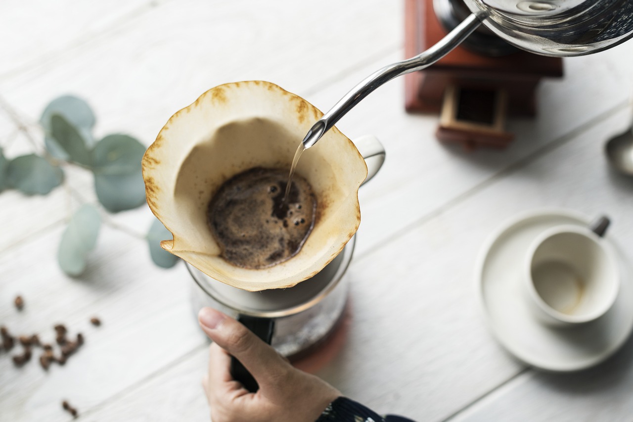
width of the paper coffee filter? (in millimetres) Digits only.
136

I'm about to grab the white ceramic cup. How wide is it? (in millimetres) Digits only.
79

